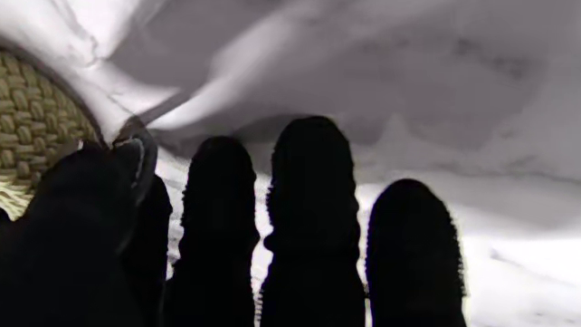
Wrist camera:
Is point (x=63, y=302) further back in the scene than point (x=320, y=182)?
Answer: nope
how far away is point (x=14, y=59) from point (x=77, y=309)
Reply in plain English.
Answer: Around 8.0 cm, point to point.
Assess if point (x=427, y=56) is at a larger distance from the camera than point (x=14, y=59).
Answer: nope
what is distance of point (x=77, y=309) to the camera
Reply in plain English.
Answer: Roughly 6.2 cm from the viewpoint.
How far from the camera would you say point (x=363, y=24) is? Reply in plain English.
Answer: Point (x=363, y=24) sits about 8.1 cm away.
